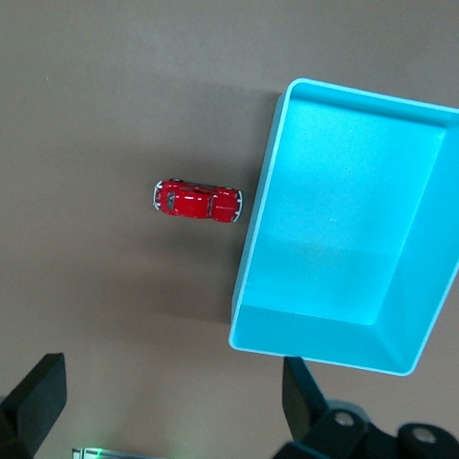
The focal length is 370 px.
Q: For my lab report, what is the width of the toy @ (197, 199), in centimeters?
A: 4.6 cm
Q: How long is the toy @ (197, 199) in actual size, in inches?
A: 4.5 in
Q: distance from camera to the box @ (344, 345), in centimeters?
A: 50.8 cm
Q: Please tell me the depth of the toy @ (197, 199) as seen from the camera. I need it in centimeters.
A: 46.1 cm
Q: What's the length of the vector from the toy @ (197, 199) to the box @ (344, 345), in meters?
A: 0.287 m
